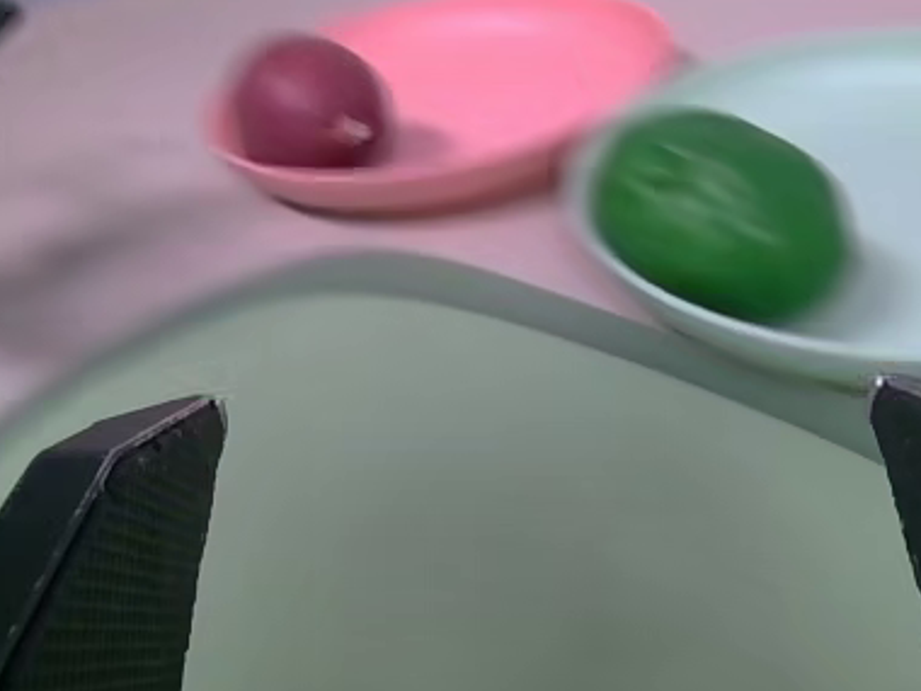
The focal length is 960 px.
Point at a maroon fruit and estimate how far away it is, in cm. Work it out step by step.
Location: (311, 105)
Opposite edges: (231, 100), (386, 100)
Span in pixels = 386 - 231 = 155 px
Real span ≈ 5.8 cm
Depth = focal length * real span / span in pixels = 960 * 5.8 / 155 = 35.9 cm
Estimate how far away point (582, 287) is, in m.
0.284
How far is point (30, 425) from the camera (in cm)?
27.8
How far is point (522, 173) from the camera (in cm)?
32.9
